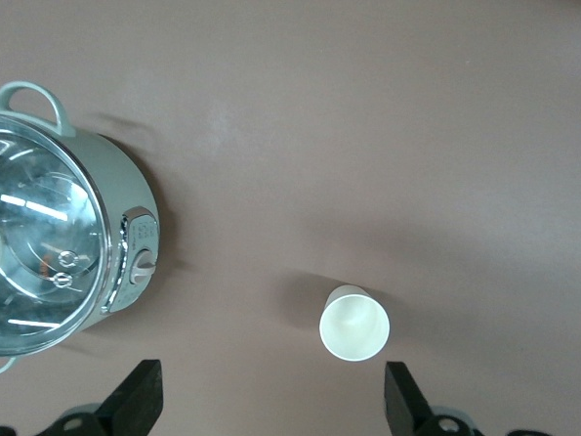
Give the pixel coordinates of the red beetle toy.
not visible

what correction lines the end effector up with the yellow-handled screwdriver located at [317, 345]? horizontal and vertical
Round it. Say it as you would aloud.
not in this picture

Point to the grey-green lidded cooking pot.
[61, 224]

